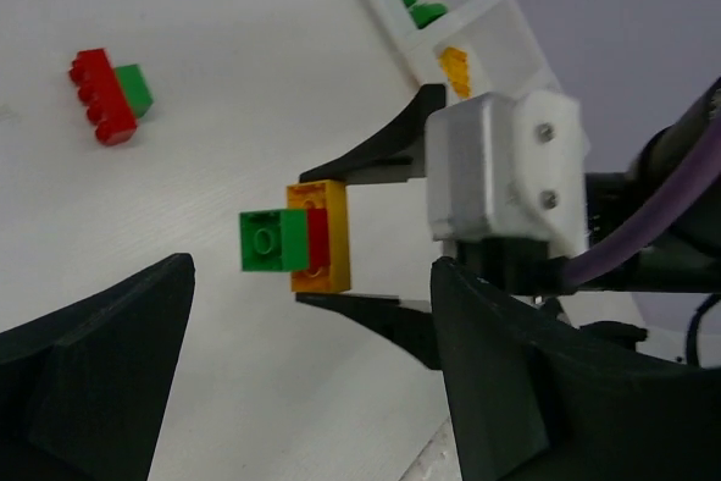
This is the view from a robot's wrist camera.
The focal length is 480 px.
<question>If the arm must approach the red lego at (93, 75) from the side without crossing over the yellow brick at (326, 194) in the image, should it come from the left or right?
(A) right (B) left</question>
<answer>(B) left</answer>
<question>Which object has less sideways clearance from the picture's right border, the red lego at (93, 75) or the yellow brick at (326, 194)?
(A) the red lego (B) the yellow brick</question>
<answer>(B) the yellow brick</answer>
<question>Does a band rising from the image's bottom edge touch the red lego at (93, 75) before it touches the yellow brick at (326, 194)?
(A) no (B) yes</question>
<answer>(A) no</answer>
